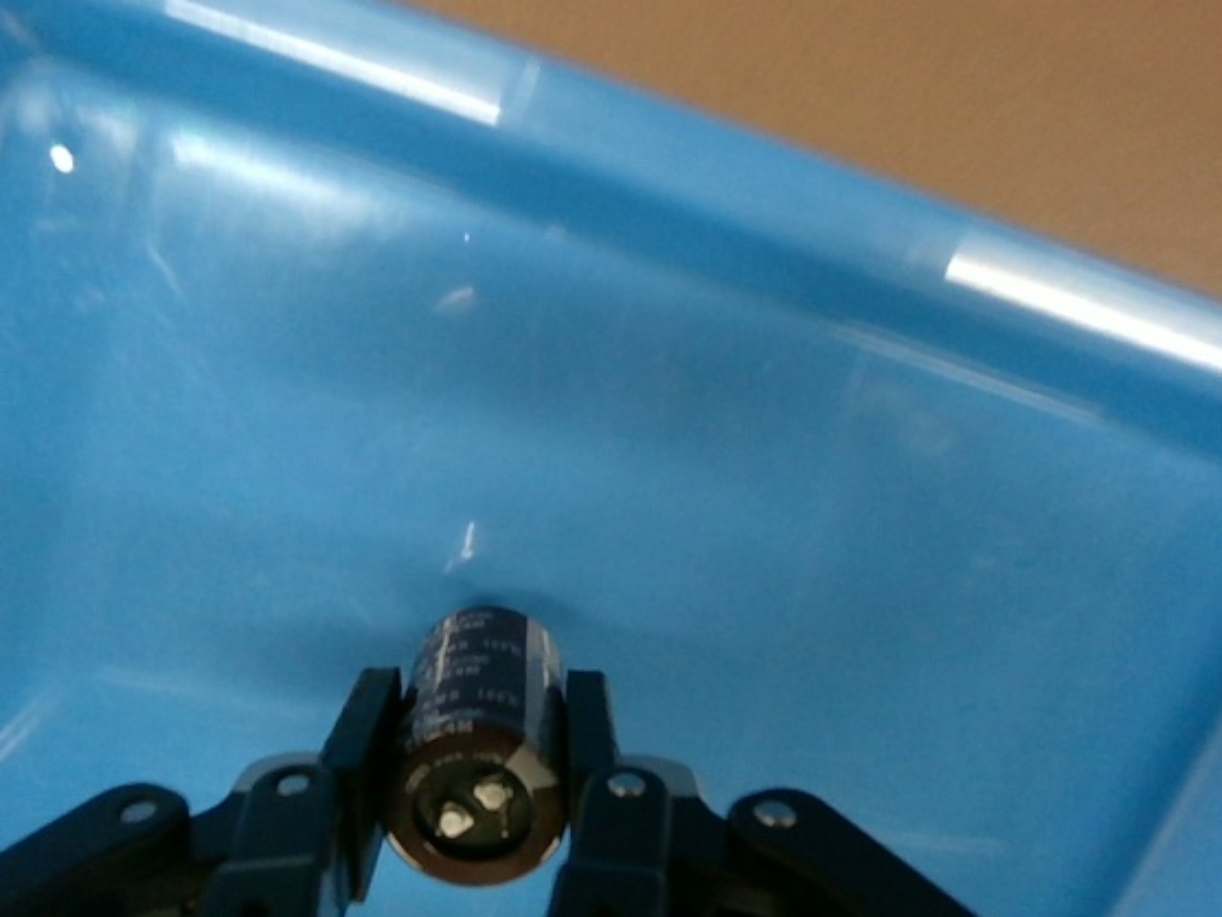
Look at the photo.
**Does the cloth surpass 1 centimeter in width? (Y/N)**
not in view

